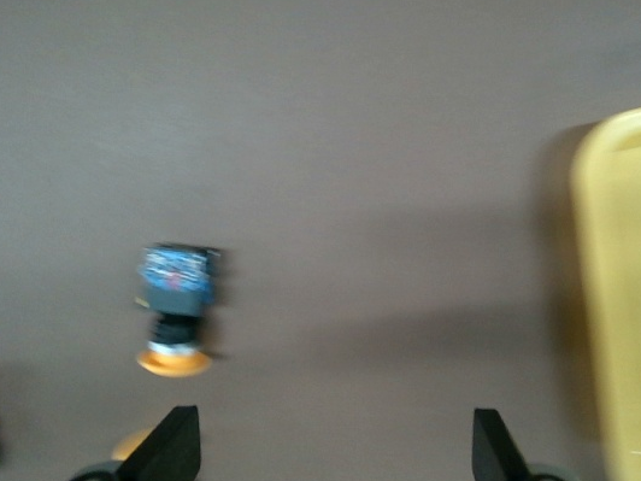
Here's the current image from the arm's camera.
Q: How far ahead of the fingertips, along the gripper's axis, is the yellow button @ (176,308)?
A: ~4.8 inches
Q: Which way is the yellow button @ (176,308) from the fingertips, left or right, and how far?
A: Left: 4.2 inches
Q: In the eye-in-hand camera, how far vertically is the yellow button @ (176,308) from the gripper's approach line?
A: Up: 0.4 inches
